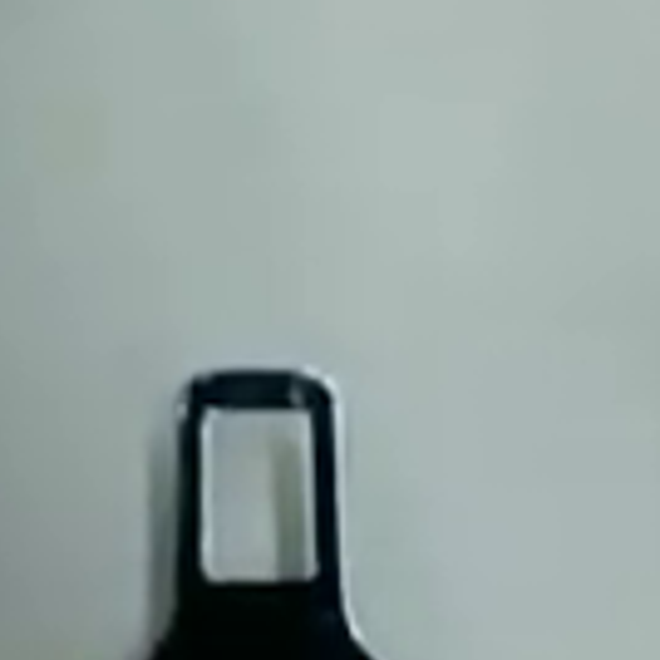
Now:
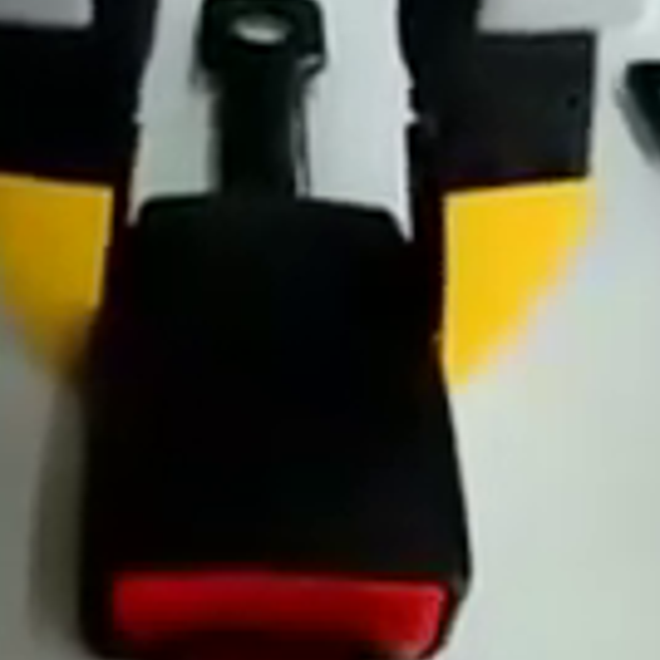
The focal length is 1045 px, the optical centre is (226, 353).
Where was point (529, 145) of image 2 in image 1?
out of view
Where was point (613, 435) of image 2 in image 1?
out of view
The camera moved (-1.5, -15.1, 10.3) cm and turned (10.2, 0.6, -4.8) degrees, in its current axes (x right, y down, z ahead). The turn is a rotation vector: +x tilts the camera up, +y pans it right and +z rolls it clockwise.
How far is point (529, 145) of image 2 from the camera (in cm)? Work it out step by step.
Same point in image 1: out of view, so can't triangulate
Depth ≈ 13.1 cm
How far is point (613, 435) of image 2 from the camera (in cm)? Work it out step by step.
Same point in image 1: out of view, so can't triangulate
Depth ≈ 17.0 cm
